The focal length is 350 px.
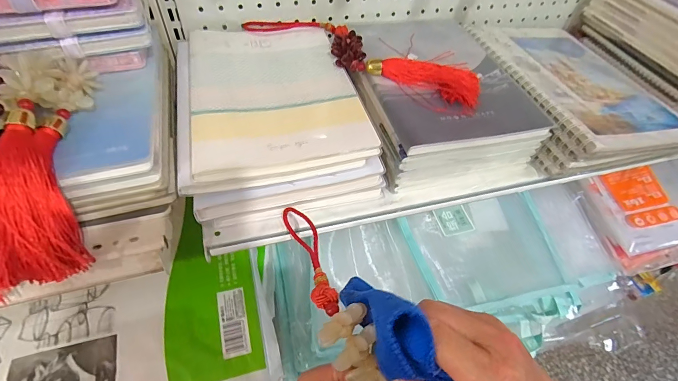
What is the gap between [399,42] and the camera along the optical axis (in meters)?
0.480

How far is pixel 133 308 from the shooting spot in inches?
17.33

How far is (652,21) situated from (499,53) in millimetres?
248

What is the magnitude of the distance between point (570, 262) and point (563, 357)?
0.656m

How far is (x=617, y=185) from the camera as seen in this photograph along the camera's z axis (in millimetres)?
694

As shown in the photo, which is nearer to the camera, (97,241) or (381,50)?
(97,241)

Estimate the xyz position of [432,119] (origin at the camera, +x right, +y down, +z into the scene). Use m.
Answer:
(0.103, -0.078, 0.386)

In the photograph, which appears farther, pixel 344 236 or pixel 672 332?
pixel 672 332

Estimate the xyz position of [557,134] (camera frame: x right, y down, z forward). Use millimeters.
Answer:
(263, -68, 422)

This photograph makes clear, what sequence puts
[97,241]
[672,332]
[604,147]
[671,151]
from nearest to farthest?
[97,241] → [604,147] → [671,151] → [672,332]

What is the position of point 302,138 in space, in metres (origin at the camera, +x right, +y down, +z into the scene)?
(-0.035, -0.051, 0.342)

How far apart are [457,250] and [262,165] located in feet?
1.202

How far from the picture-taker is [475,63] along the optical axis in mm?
463

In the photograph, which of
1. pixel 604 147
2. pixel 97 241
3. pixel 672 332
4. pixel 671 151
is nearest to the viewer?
pixel 97 241

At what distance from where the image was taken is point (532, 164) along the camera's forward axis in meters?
0.450

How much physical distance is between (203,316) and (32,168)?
264 millimetres

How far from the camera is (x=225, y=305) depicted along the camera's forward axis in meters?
0.459

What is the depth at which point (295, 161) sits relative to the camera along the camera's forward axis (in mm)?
336

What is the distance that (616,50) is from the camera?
0.573 metres

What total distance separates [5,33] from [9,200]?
0.175 m

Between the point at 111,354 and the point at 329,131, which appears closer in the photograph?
the point at 329,131

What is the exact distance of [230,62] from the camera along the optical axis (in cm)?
49.7

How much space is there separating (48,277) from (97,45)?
0.744ft
